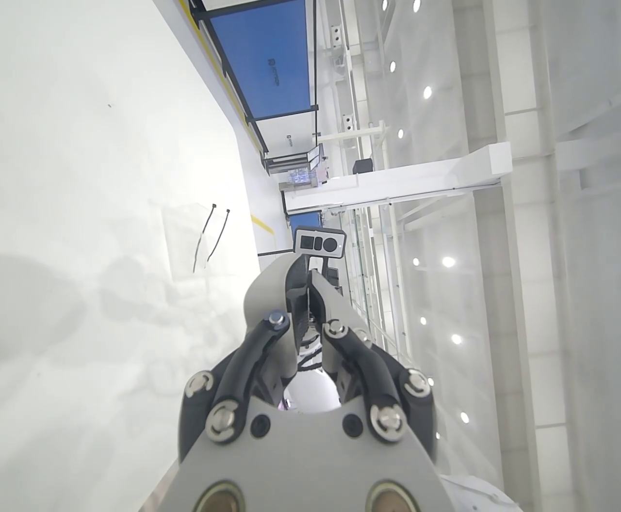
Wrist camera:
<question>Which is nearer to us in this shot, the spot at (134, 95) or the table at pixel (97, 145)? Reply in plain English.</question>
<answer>The table at pixel (97, 145) is the nearer one.</answer>
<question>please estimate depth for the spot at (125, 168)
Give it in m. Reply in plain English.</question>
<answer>The camera is 0.22 m from the spot at (125, 168).</answer>
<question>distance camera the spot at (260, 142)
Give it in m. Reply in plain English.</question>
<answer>3.35 m or so.</answer>
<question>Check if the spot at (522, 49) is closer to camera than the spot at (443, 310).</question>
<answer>Yep.</answer>
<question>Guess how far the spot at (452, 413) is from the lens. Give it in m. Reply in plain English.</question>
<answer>It's about 3.78 m away.</answer>
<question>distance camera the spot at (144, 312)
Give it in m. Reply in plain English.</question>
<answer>Roughly 0.22 m.</answer>
